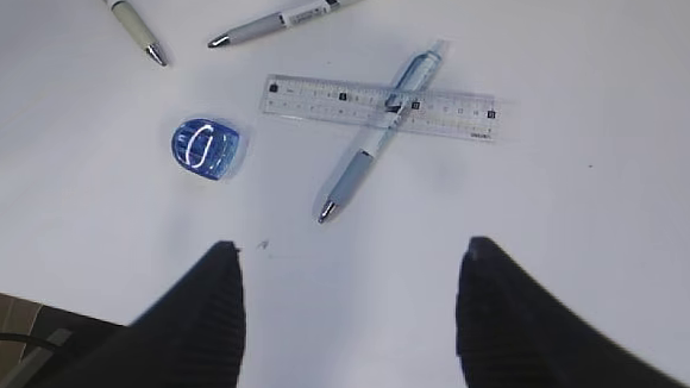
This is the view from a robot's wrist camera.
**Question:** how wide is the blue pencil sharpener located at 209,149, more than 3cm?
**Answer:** yes

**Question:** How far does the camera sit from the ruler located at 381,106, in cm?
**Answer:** I'd say 39.5cm.

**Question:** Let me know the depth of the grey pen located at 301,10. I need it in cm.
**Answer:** Its depth is about 40.4cm.

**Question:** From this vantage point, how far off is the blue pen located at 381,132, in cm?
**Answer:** Roughly 39.0cm from the viewpoint.

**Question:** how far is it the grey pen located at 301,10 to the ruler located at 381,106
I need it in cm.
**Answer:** I get 8.7cm.

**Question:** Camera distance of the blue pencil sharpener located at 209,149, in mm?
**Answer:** The depth is 385mm.

